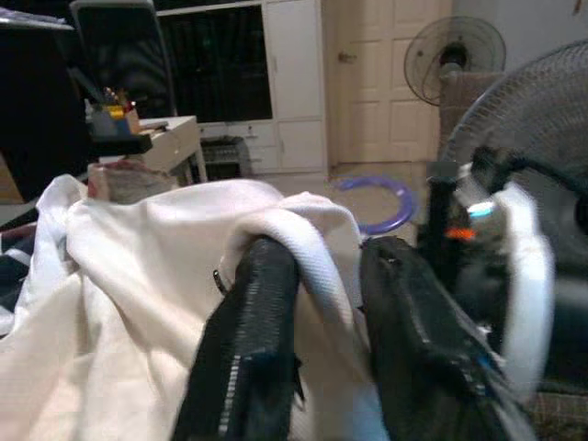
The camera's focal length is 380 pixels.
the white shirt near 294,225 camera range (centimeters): 8.9
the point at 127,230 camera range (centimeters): 26.9
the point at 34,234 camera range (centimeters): 28.0
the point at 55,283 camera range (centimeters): 23.8
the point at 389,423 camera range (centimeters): 7.0
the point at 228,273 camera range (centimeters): 10.0
